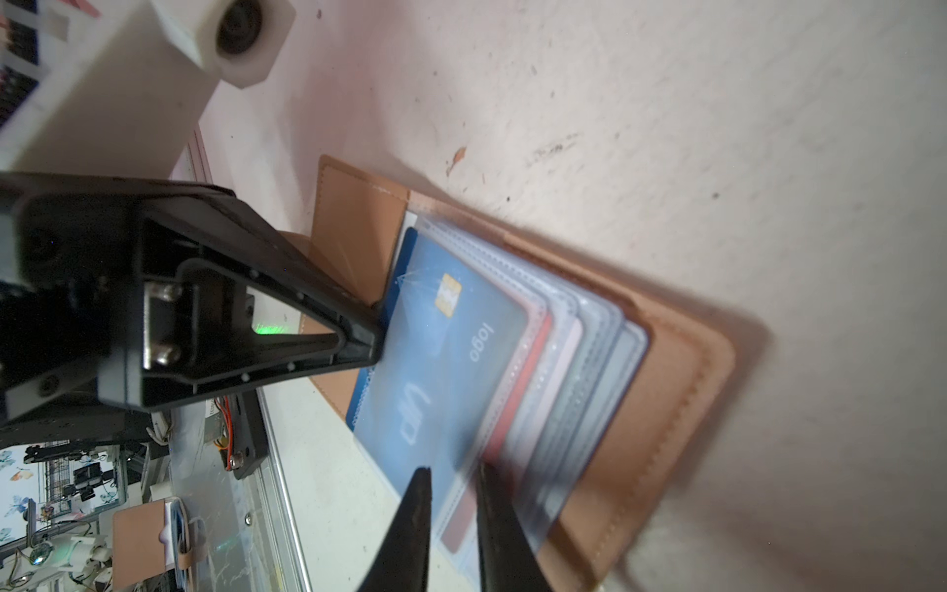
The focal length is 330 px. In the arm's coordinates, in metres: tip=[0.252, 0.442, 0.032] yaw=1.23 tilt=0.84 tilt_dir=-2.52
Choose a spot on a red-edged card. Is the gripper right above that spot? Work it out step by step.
Red-edged card: pixel (502, 423)
Spot straight below the gripper: (467, 474)
Gap right in the image ~ 0.013 m
Gap up in the image ~ 0.017 m
Image right, in the arm's axes = (cos(yaw), sin(yaw)) = (cos(1.23), sin(1.23)) = (0.334, 0.942)
Image up, in the arm's axes = (-sin(yaw), cos(yaw)) = (-0.942, 0.334)
Move = gap right * image right + gap up * image up = 0.013 * (0.334, 0.942) + 0.017 * (-0.942, 0.334) = (-0.012, 0.018) m
Goal = tip + move = (0.252, 0.442) + (-0.012, 0.018) = (0.240, 0.460) m
Length of the move = sqrt((-0.012)**2 + 0.018**2) = 0.022 m
Lined up (within 0.02 m)? 0.022 >= 0.02, so no
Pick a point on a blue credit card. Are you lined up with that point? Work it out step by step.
Blue credit card: pixel (441, 358)
Spot straight below the gripper: (467, 474)
Gap right in the image ~ -0.010 m
Gap up in the image ~ 0.031 m
Image right, in the arm's axes = (cos(yaw), sin(yaw)) = (cos(1.23), sin(1.23)) = (0.334, 0.942)
Image up, in the arm's axes = (-sin(yaw), cos(yaw)) = (-0.942, 0.334)
Move = gap right * image right + gap up * image up = -0.010 * (0.334, 0.942) + 0.031 * (-0.942, 0.334) = (-0.033, 0.001) m
Goal = tip + move = (0.252, 0.442) + (-0.033, 0.001) = (0.219, 0.443) m
Length of the move = sqrt((-0.033)**2 + 0.001**2) = 0.033 m
Lined up (within 0.02 m)? 0.033 >= 0.02, so no
